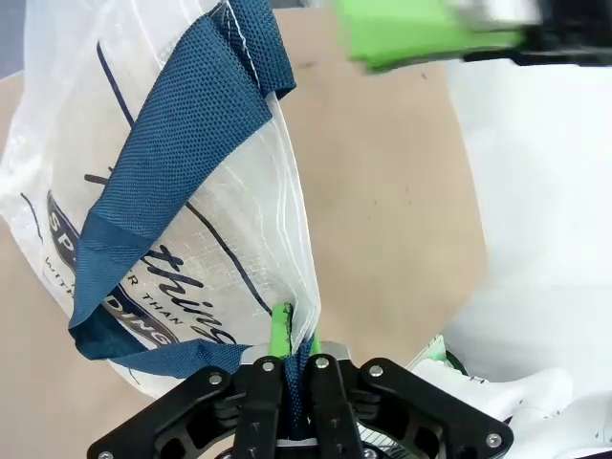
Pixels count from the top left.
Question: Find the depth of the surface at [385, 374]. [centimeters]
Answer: Roughly 10.5 cm

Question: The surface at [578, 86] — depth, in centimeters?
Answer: Roughly 53.2 cm

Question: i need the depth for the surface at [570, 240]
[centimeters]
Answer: Roughly 69.9 cm

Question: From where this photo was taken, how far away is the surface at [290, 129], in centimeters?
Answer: Roughly 42.3 cm

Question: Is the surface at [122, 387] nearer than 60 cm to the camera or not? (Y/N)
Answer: Y

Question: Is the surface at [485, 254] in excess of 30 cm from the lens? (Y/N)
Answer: Y

